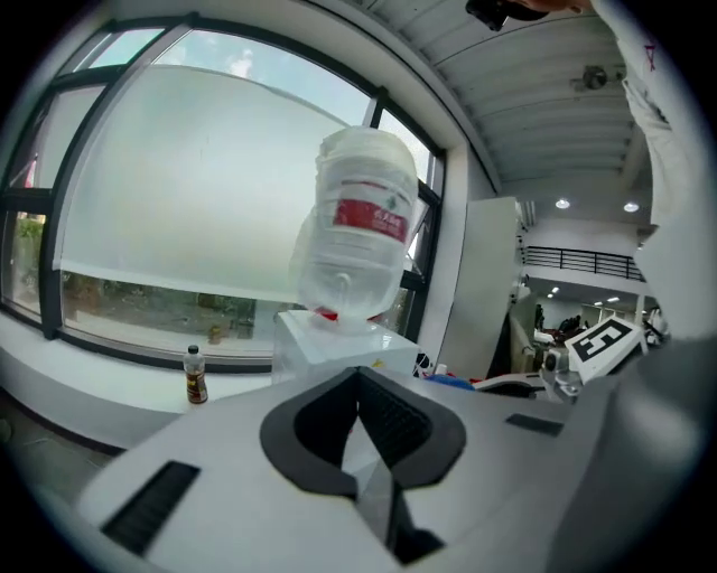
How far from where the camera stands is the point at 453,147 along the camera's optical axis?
138.6cm

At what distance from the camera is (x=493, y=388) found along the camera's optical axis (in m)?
0.147

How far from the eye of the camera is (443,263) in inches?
55.27

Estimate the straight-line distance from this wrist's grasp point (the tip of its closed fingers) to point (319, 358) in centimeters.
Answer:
17.0

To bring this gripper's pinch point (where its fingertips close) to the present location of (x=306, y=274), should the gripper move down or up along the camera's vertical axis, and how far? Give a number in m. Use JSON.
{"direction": "up", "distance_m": 0.077}

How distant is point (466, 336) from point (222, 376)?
5.239 ft

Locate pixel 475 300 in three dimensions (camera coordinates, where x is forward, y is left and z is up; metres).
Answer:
(1.141, -0.898, -0.114)

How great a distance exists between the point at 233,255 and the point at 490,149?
2.870m

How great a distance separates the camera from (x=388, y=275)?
366mm

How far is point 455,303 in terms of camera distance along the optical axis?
49.98 inches

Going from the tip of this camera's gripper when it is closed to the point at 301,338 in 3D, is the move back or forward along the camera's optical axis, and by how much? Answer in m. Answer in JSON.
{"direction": "forward", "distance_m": 0.198}

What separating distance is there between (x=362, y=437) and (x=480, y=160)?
2.708 m

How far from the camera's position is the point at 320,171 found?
0.340 meters

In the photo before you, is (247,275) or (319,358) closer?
(319,358)

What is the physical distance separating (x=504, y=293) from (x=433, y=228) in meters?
0.851

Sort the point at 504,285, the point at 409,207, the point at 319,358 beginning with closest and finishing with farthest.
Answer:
the point at 319,358 → the point at 409,207 → the point at 504,285

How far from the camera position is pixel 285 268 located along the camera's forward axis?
869 mm

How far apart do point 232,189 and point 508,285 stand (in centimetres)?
175.6

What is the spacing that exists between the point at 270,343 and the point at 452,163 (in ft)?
7.378

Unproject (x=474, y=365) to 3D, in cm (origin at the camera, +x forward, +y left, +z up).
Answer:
(105.7, -87.5, -60.2)

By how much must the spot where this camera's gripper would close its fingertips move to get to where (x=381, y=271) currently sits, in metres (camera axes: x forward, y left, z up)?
(0.240, -0.041, 0.083)

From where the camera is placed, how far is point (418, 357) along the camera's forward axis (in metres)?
1.412

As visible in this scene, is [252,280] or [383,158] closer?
[383,158]

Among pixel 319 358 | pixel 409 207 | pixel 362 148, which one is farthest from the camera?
pixel 409 207

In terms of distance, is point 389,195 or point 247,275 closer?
point 389,195

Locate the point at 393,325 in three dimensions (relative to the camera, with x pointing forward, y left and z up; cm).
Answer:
(161.7, -35.1, -38.9)

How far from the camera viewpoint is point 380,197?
315 millimetres
